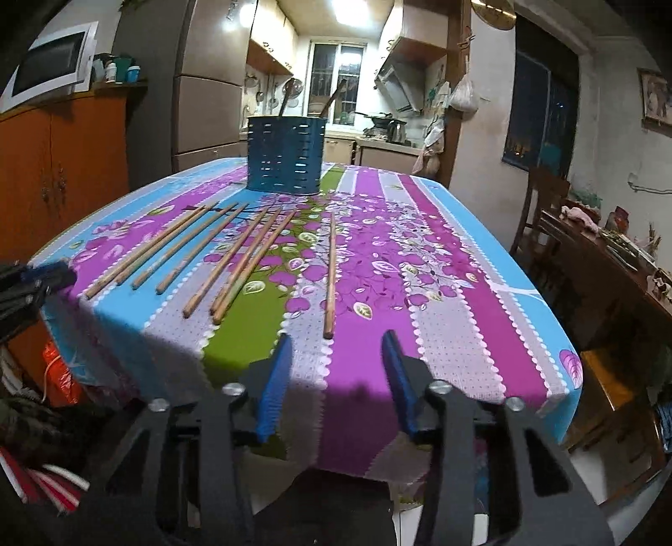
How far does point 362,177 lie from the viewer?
0.65 m

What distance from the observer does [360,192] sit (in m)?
0.49

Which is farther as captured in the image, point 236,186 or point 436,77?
point 436,77

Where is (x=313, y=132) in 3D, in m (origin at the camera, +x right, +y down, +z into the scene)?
(-0.041, -0.241, 0.379)

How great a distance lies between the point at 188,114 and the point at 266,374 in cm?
116.7

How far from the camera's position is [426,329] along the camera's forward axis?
18.7cm

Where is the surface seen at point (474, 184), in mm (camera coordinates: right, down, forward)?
(902, -616, 1454)

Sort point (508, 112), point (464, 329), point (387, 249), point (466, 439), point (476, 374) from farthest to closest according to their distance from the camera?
point (508, 112) → point (387, 249) → point (464, 329) → point (476, 374) → point (466, 439)

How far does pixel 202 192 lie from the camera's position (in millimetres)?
432

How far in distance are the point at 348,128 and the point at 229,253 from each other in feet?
12.10

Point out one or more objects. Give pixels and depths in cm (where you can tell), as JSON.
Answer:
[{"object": "cluttered side table", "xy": [621, 261]}, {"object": "tablecloth", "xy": [441, 294], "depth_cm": 23.0}, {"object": "holder", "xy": [287, 155], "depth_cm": 40.1}, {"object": "chopsticks", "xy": [226, 258], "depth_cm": 23.2}, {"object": "wooden chair", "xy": [542, 206]}]

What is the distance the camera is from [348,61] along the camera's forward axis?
2.69m

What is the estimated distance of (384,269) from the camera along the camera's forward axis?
0.835ft

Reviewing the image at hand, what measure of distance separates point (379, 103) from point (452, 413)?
150.67 inches

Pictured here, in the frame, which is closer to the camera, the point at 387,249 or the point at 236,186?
the point at 387,249

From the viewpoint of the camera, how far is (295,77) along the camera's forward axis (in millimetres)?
2776

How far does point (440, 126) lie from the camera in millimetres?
1362

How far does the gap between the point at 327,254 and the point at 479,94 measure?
166.8 centimetres
